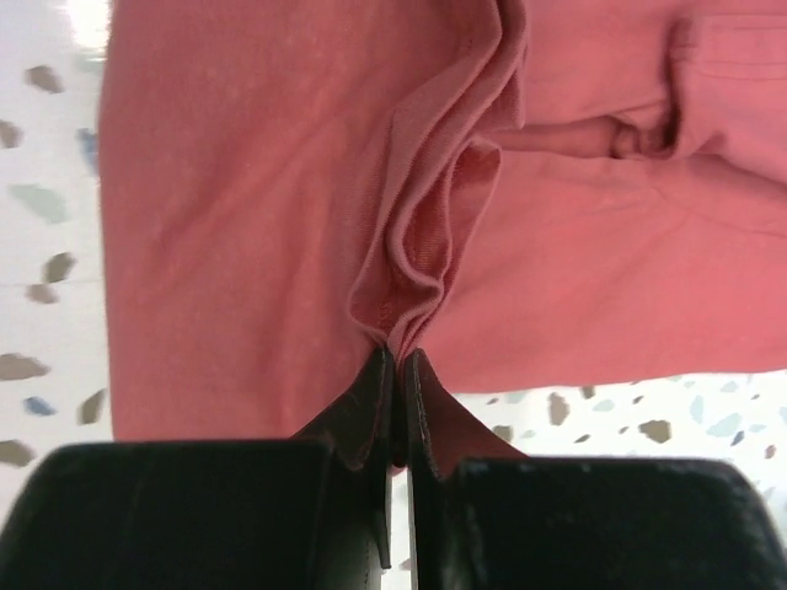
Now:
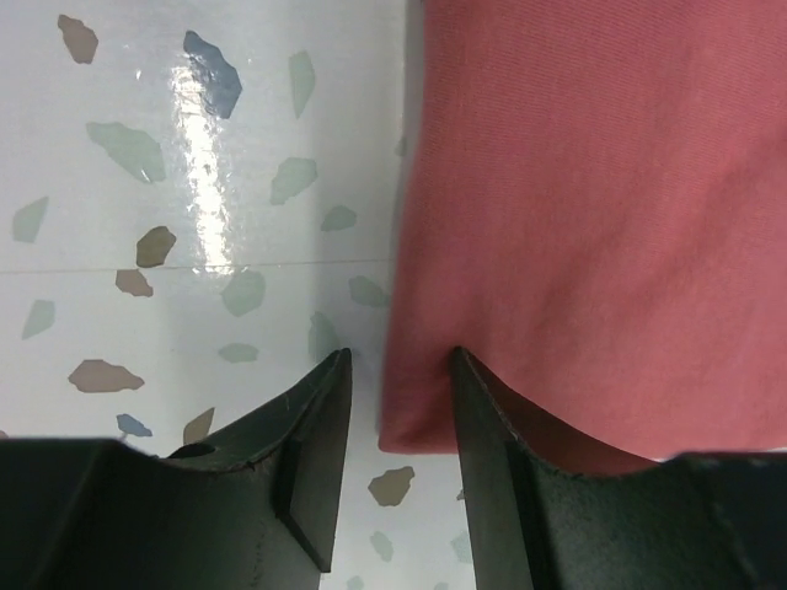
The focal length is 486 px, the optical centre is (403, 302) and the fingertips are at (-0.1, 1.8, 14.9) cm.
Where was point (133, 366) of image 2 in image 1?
[42, 357]
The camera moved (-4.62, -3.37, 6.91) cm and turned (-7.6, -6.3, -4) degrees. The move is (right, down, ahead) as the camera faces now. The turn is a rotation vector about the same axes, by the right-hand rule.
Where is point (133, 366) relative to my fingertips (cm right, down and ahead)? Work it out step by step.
In image 1: (42, 357)
Lens distortion: small
With the camera's turn undone = (42, 357) rotated by (7.6, 6.3, 4) degrees = (119, 269)
Shift in y = 269 - 366 = -97 px
Pixels from centre = 269 - 302 = -33 px
Depth = (focal length * move down - pixels from centre * move ahead) / shift = (486 * (-3.37) - (-33) * 6.91) / (-97) = (-1637.82 - (-228.03)) / (-97) = -1409.79 / (-97) = 14.5 cm
Right of the camera = (x - centre x) * depth / focal length = (133 - 403) * 14.5 / 486 = -8.1 cm
Down from the camera = (y - centre y) * depth / focal length = (366 - 302) * 14.5 / 486 = 1.9 cm
From the fingertips = (right, down, depth) - fingertips = (-8.1, 1.9, 14.5) - (-0.1, 1.8, 14.9) = (-8.0, 0.1, -0.4) cm
Would closing now pinch that exact spot? no
